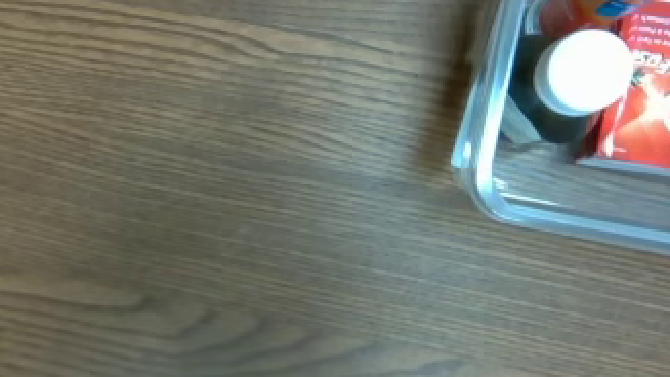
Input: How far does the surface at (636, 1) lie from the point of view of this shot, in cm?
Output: Roughly 28.6 cm from the viewpoint.
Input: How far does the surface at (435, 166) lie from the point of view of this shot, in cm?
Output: Roughly 37.9 cm from the viewpoint.
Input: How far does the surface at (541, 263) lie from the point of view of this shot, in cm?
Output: Roughly 38.2 cm from the viewpoint.
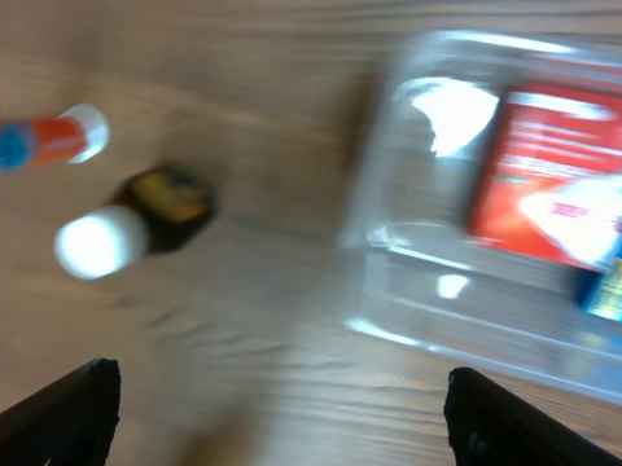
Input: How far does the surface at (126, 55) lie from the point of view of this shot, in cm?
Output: Roughly 26.7 cm from the viewpoint.
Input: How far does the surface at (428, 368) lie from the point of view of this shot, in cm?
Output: Roughly 30.7 cm from the viewpoint.
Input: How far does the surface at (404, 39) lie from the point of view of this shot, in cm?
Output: Roughly 24.7 cm from the viewpoint.
